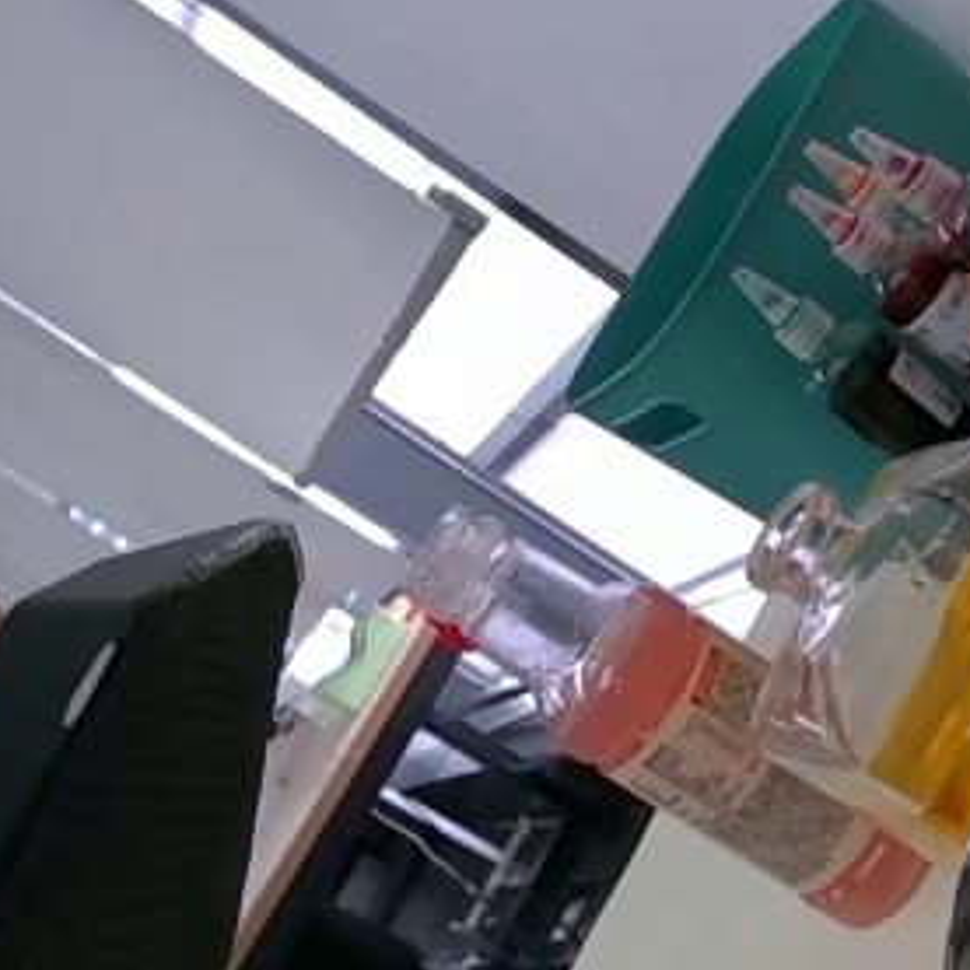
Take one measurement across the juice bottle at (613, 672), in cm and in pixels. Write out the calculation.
True size ~ 19.1 cm
Opposite edges: (419, 553), (927, 864)
Size in pixels = sqrt((927 - 419)**2 + (864 - 553)**2) = 596 px
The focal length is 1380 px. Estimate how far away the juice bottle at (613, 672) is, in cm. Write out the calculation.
Depth = focal length * true size / size in pixels = 1380 * 19.1 / 596 = 44.2 cm
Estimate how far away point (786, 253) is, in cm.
60.3
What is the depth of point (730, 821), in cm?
43.8
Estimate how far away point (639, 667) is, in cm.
43.1
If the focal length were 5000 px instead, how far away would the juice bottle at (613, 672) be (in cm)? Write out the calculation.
Depth = focal length * true size / size in pixels = 5000 * 19.1 / 596 = 160.2 cm
